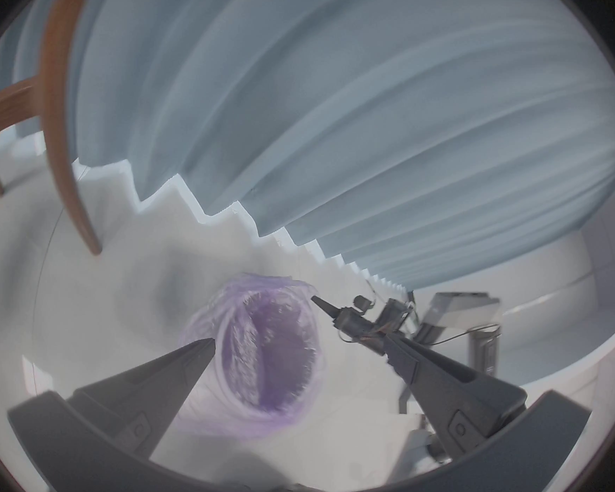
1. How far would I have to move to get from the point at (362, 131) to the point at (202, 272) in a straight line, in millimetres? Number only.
522
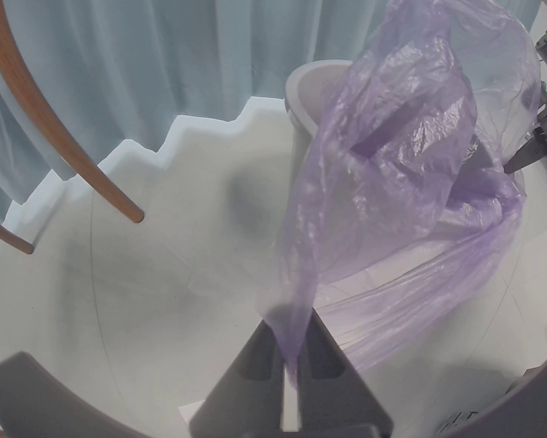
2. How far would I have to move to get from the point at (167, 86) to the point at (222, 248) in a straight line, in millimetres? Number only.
393
